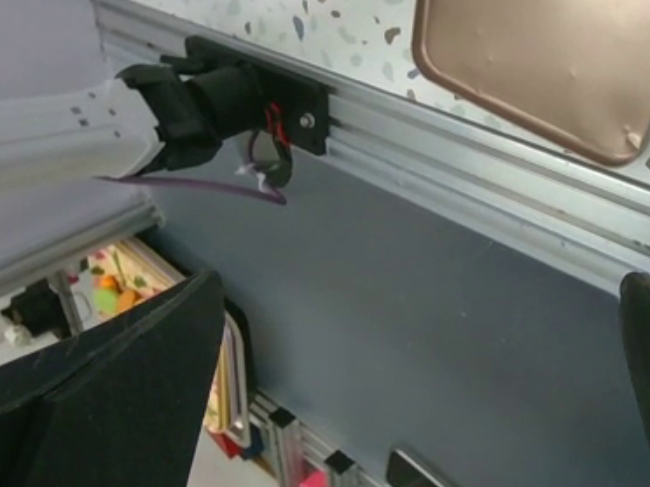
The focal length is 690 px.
**Question:** What distance separates the spot at x=407, y=397 from the camera? Give it in inches. No need to be exact. Answer in JSON.
**Answer:** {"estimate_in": 28}

**Question:** If I'm looking through this camera, how far away is the spot at x=278, y=121? Give it in inches. No need to be exact. Answer in JSON.
**Answer:** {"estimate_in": 26}

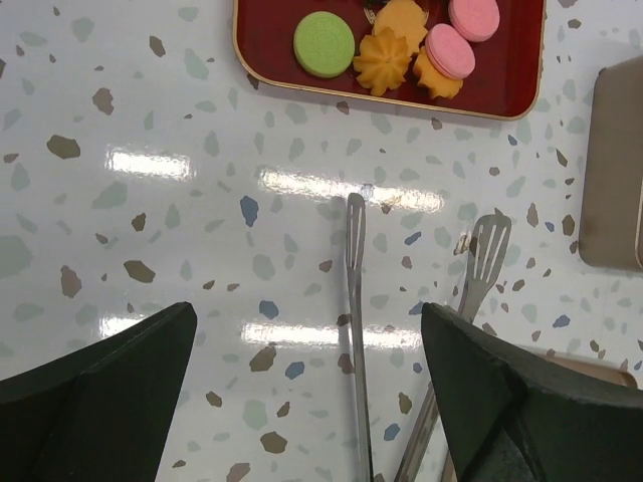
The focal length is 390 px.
**Question:** What distance separates the spot at x=449, y=384 from the camera? Give it in inches. No need to be exact. Answer in JSON.
**Answer:** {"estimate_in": 5}

**Question:** If I'm looking through this camera, how far away is the spot at x=514, y=309? Give it in inches. No need to be exact. Answer in JSON.
**Answer:** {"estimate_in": 14}

